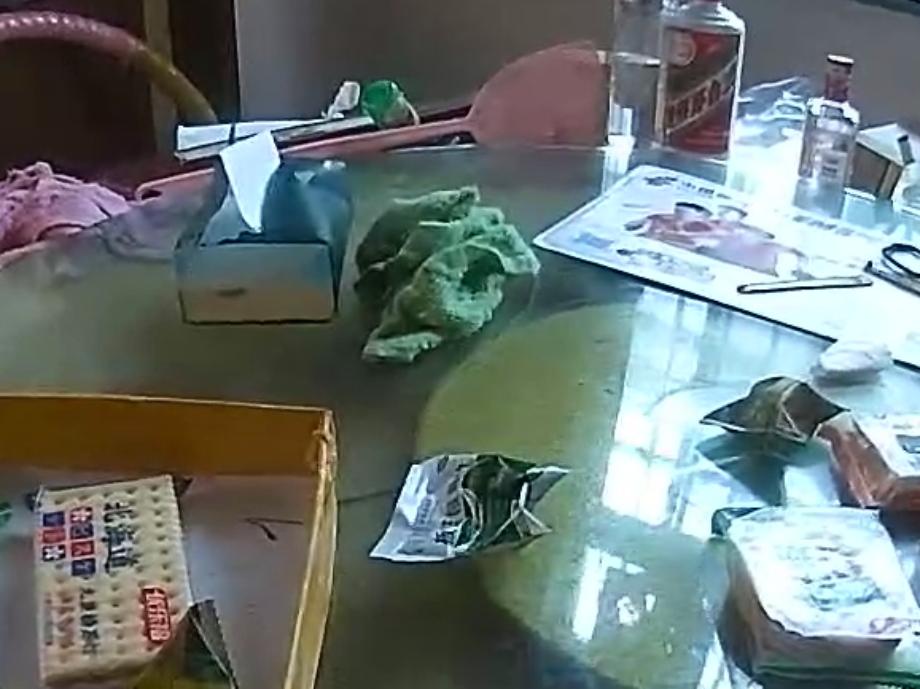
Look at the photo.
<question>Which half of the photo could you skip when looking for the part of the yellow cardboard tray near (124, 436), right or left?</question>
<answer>right</answer>
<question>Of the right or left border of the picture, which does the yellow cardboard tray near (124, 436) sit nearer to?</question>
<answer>left</answer>
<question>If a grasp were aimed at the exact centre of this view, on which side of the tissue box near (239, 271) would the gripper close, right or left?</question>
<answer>right</answer>
